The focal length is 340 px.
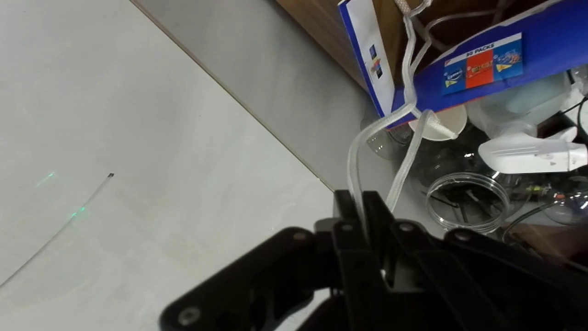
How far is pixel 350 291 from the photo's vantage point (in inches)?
3.37

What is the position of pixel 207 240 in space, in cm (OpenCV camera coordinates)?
(-10.0, 8.3, 38.4)

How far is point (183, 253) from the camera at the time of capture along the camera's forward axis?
0.361 metres

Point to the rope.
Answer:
(408,87)

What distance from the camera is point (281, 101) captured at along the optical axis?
559 mm

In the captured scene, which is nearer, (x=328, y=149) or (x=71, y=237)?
(x=71, y=237)

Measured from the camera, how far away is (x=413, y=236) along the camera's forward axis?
12.2 centimetres

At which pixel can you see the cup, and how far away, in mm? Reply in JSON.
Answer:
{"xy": [452, 117], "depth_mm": 503}

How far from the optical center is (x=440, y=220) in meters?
0.630

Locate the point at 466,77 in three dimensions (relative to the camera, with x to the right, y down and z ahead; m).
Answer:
(0.192, -0.101, 0.379)

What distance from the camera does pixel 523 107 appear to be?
41.8 cm

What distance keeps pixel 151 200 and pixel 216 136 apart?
0.126 metres

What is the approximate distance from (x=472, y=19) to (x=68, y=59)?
55.3 centimetres

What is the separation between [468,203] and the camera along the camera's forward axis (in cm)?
63.2

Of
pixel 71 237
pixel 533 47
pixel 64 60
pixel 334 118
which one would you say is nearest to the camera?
pixel 71 237

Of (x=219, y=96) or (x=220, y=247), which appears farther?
(x=219, y=96)

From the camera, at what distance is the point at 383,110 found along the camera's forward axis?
1.370 feet

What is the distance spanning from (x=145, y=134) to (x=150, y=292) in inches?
6.90

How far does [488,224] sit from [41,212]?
0.600 m
